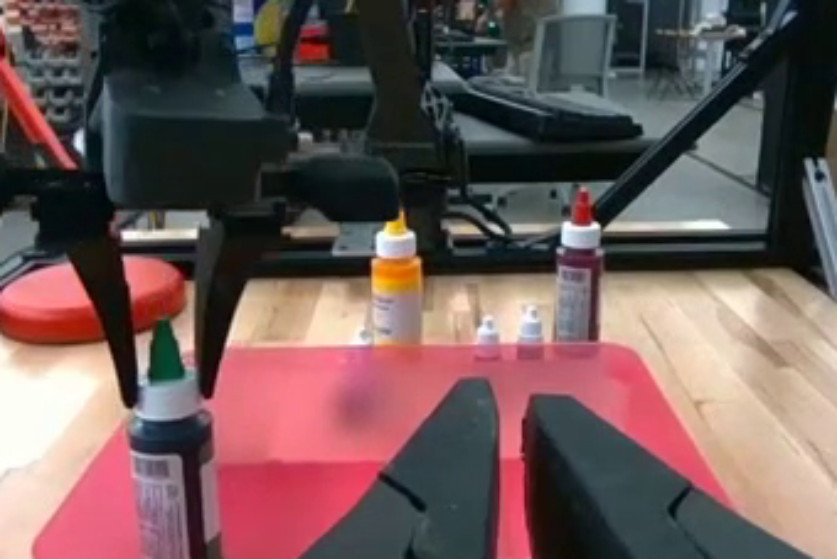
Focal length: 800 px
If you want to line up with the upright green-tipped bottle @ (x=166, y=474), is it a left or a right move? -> Left.
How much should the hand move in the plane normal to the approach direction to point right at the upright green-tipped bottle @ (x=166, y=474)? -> 0.131 m left, 0.140 m down.
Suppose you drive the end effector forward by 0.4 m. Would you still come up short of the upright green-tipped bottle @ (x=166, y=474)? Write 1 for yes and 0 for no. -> 0
